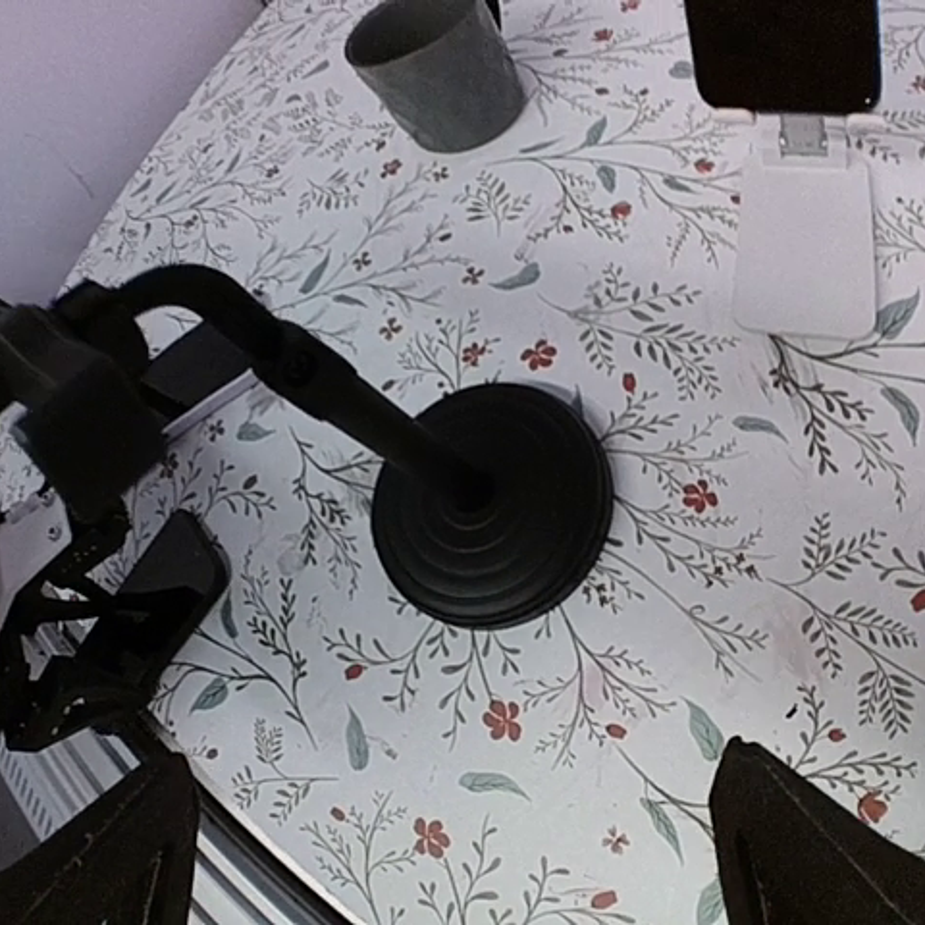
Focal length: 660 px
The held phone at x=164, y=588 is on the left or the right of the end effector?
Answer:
Left, that's it.
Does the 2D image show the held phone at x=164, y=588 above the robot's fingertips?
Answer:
Yes.
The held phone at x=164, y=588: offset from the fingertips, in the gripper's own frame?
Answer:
It's 16.8 cm left, 13.8 cm down and 23.6 cm forward.
